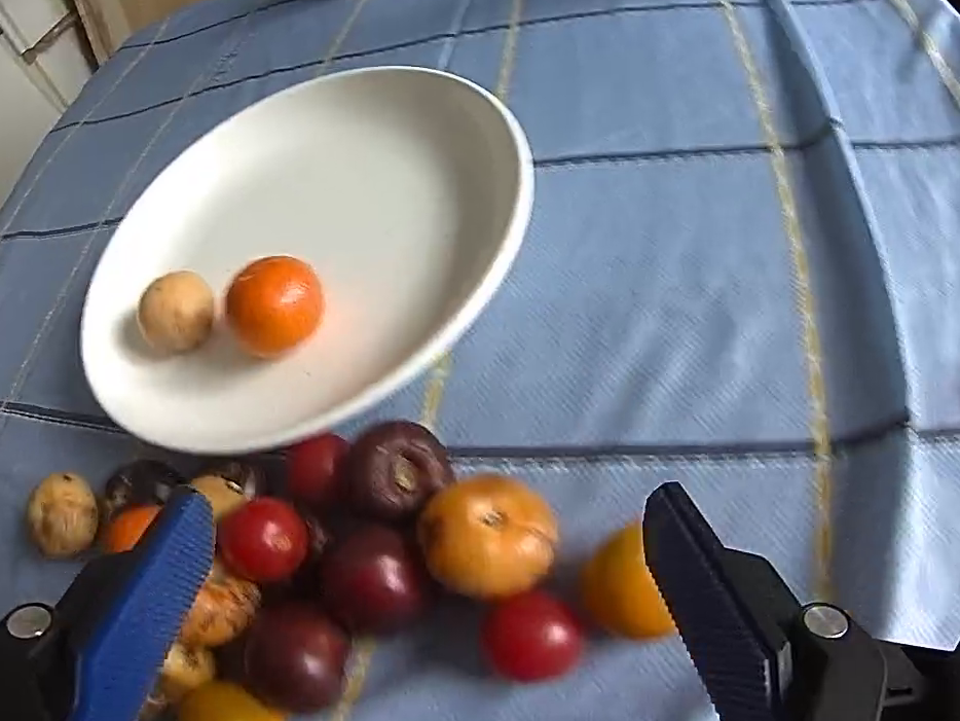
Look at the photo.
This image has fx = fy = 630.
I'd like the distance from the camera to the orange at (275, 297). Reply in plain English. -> Roughly 26.9 centimetres.
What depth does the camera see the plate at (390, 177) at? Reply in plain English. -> 35.2 centimetres from the camera.
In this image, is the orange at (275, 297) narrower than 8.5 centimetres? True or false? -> true
